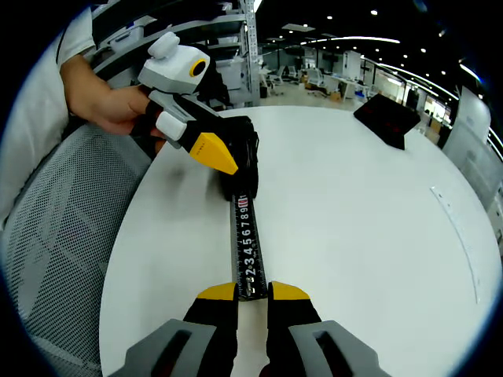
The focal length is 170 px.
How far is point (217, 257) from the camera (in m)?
0.152
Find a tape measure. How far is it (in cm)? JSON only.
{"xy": [248, 265], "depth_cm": 12.3}
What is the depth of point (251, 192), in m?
0.192
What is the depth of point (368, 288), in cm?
11.5
